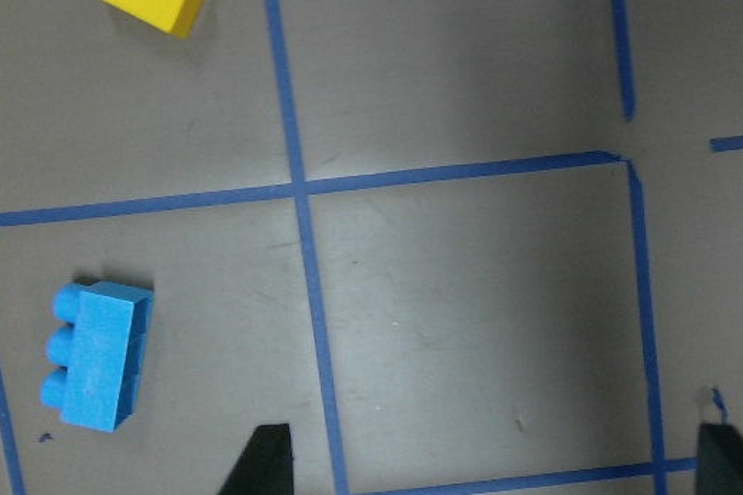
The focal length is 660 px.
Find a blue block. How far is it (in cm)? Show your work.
Pixel: (98, 349)
Opposite edges: (82, 425), (106, 281)
Size in the image = √((106 − 82)² + (425 − 281)²) = 146 px
Physical size ≈ 10.0 cm
Depth = focal length × physical size / size in the image = 660 × 10.0 / 146 = 45.2 cm
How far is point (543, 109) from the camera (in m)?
0.472
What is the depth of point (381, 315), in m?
0.486
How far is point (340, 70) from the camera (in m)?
0.466
